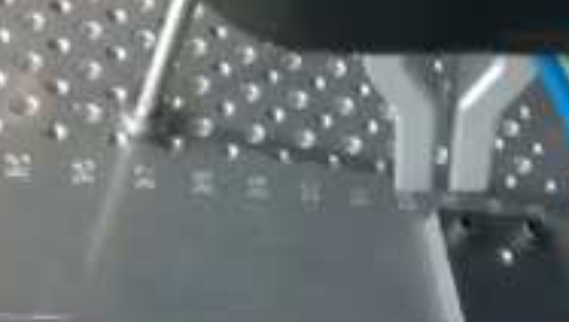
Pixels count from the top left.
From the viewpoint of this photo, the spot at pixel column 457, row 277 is 0.332 m away.
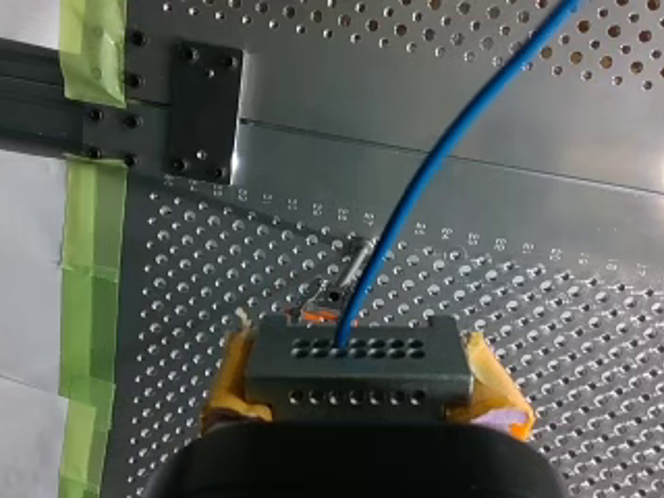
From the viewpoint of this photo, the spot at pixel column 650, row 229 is 0.438 m away.
